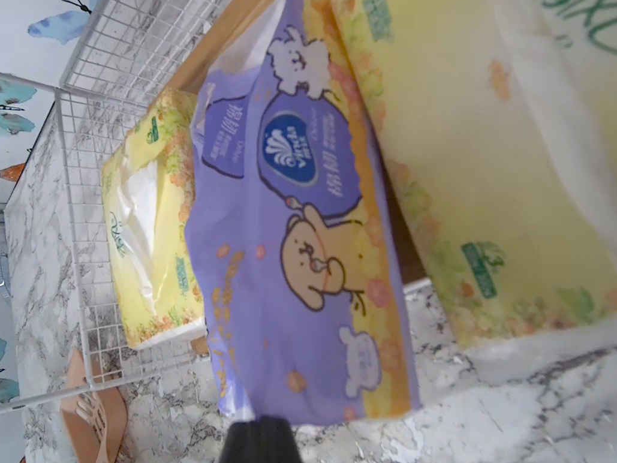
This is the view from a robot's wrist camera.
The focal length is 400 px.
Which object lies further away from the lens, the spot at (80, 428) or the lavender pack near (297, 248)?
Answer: spot at (80, 428)
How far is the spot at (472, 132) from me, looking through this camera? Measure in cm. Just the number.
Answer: 11.8
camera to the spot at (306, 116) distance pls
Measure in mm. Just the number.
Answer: 121
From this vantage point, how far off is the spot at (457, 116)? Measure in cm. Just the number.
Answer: 12.0
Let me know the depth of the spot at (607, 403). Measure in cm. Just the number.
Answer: 15.4
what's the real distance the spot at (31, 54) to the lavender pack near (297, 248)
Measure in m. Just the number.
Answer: 0.525
